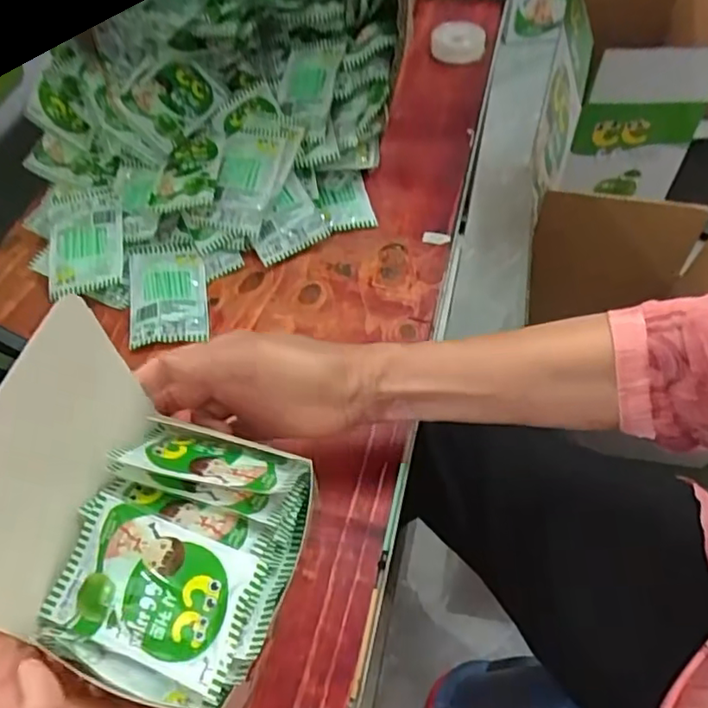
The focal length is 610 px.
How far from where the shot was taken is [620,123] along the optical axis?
1036 millimetres

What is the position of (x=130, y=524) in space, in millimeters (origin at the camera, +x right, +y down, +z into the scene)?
(-118, 90, 324)

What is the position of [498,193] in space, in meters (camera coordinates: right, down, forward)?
(0.329, -0.365, 1.394)

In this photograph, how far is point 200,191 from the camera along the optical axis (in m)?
0.56

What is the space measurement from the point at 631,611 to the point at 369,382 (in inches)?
17.35

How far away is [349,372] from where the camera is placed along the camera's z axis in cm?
37.8

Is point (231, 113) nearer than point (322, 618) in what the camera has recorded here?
No

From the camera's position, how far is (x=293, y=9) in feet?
2.06

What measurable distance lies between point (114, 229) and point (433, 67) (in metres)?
0.46

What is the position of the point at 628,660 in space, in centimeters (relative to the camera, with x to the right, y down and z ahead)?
(28.2, 31.5, 63.0)

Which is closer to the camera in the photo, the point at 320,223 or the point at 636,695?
the point at 320,223

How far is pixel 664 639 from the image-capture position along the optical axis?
0.62 m

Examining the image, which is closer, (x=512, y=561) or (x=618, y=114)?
(x=512, y=561)

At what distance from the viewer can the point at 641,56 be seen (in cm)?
91.9

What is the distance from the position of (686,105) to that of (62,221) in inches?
38.86

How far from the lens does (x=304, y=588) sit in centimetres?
39.7

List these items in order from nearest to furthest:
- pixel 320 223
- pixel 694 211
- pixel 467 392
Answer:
1. pixel 467 392
2. pixel 320 223
3. pixel 694 211

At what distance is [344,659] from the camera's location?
0.37 metres

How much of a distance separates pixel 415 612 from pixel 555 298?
1.755 feet

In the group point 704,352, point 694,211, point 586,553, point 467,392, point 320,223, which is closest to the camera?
point 704,352

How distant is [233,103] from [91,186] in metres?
0.17

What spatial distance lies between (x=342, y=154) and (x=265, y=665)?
1.456 feet

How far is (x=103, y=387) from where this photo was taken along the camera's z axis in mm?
341
